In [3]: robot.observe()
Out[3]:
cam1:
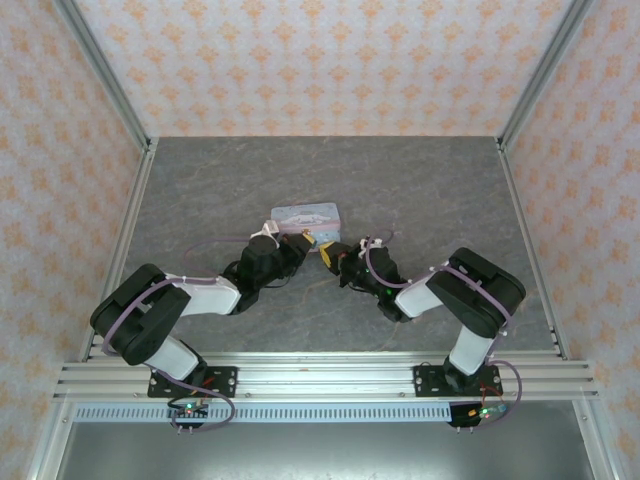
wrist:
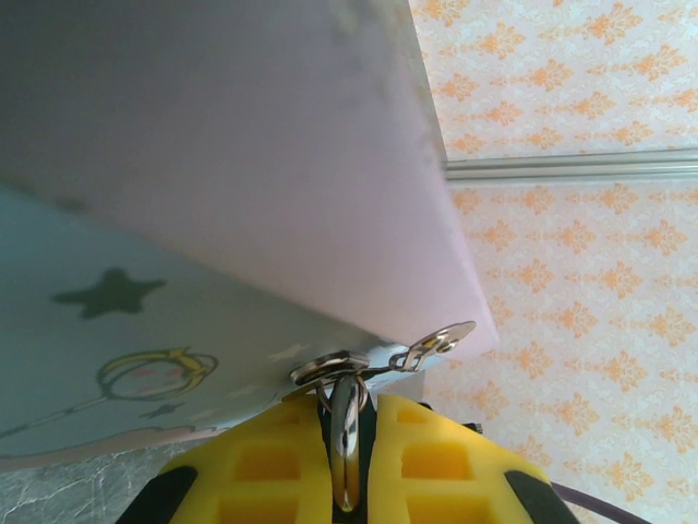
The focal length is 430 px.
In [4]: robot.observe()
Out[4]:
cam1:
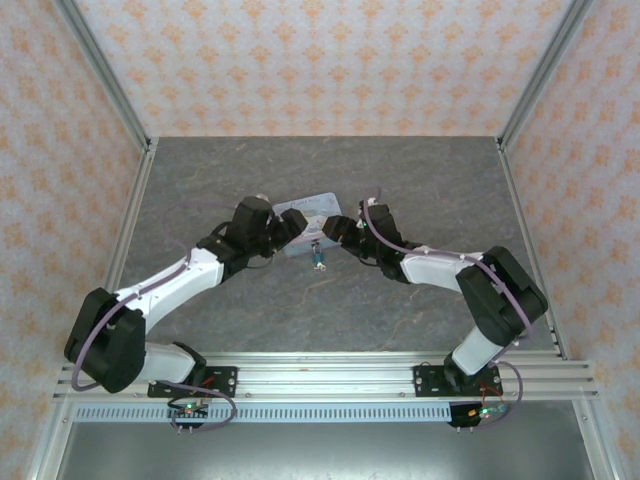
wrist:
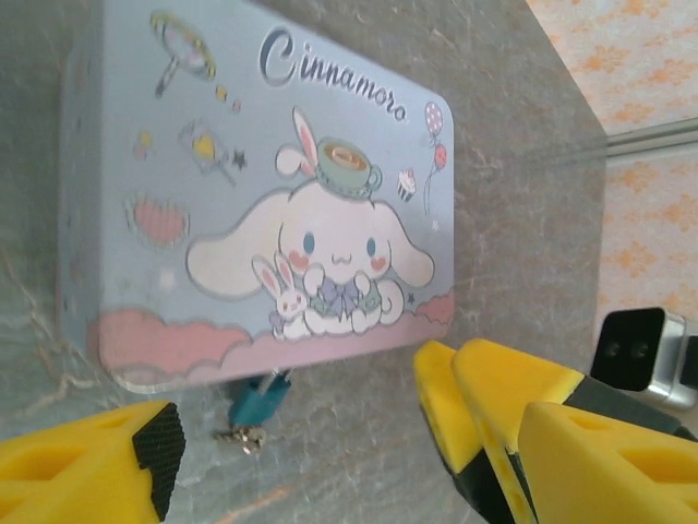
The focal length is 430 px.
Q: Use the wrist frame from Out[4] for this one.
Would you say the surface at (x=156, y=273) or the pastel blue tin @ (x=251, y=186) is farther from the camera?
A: the pastel blue tin @ (x=251, y=186)
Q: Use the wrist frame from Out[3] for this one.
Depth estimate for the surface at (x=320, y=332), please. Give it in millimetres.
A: ~66 mm
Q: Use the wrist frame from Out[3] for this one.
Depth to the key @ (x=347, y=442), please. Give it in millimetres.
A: ~68 mm
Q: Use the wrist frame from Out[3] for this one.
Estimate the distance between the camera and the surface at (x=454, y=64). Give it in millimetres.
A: ~595 mm
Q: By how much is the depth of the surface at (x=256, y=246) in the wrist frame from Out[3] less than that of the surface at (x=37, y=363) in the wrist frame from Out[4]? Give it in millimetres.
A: 119 mm
